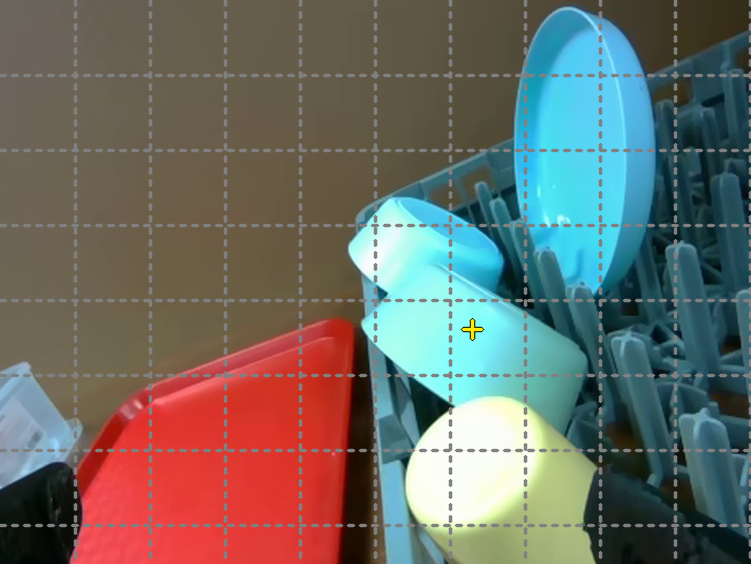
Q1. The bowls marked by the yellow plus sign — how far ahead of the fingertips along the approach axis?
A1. Approximately 5.3 in

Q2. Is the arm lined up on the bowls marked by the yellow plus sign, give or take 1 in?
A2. Nope

